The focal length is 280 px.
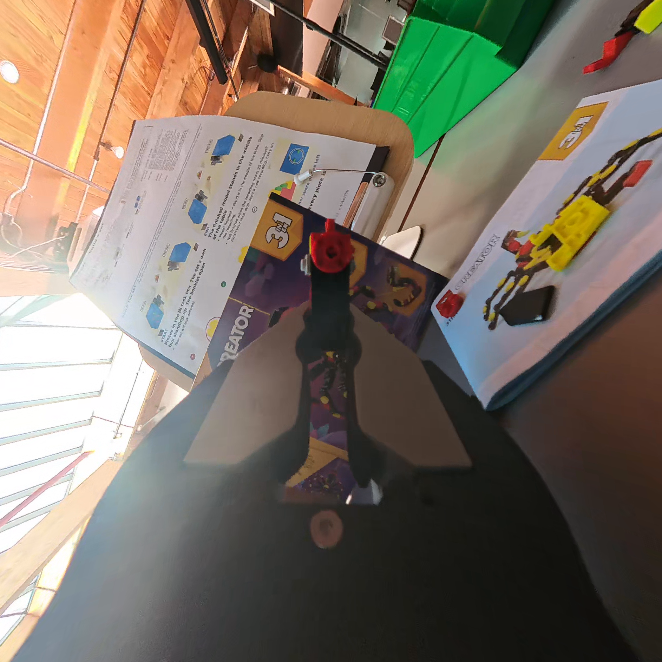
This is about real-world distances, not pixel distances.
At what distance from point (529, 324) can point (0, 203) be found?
12.666 feet

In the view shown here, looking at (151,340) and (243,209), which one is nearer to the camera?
(243,209)

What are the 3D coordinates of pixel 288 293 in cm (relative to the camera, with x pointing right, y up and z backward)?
(-2.9, 2.6, -19.4)

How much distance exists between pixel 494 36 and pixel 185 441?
33.3cm

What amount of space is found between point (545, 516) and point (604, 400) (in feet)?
0.180

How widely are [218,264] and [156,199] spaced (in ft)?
0.517

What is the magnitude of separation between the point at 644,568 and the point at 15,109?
3.875 m

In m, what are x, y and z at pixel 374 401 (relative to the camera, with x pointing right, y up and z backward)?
(0.012, -0.020, -0.079)

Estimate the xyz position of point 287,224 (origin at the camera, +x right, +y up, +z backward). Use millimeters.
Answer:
(-29, 71, -189)

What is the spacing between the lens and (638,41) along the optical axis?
13.1cm

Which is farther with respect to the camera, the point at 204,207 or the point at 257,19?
the point at 257,19

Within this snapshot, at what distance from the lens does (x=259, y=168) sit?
307mm

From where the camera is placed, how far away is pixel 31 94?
233.5cm

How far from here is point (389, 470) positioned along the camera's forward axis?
0.220 feet

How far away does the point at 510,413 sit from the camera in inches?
4.58

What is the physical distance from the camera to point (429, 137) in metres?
0.400

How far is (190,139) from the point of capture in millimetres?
352

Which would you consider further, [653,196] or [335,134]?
[335,134]

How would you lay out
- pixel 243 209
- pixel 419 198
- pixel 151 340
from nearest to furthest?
pixel 243 209, pixel 151 340, pixel 419 198

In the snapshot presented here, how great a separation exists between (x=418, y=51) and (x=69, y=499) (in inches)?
291.03

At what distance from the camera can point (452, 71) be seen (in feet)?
0.869

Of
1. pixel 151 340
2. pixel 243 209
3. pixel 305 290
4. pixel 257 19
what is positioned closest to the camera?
pixel 305 290

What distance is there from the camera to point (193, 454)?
0.066 meters
